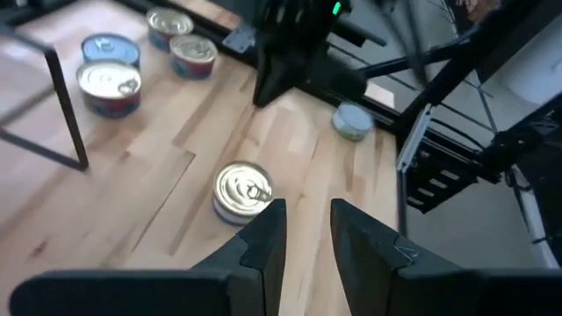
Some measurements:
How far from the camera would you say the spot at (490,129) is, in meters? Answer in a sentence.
The distance from the camera to the spot at (490,129) is 2.824 meters.
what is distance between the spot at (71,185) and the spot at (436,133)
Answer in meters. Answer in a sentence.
A string stretched from the spot at (71,185) to the spot at (436,133) would measure 0.722 meters.
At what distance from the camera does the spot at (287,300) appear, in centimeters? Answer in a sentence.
From where the picture was taken, the spot at (287,300) is about 35.9 centimeters away.
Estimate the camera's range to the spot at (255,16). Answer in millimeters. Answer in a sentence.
The range from the camera to the spot at (255,16) is 246 millimeters.
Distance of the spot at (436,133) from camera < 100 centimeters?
Yes
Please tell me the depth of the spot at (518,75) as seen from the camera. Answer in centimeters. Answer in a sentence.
The distance from the camera to the spot at (518,75) is 346.6 centimeters.
